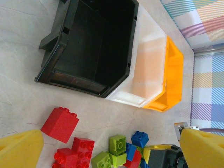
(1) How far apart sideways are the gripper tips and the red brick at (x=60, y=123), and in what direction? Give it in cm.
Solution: 7.0 centimeters left.
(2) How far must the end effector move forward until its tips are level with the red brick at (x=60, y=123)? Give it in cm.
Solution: Roughly 7.9 centimeters.
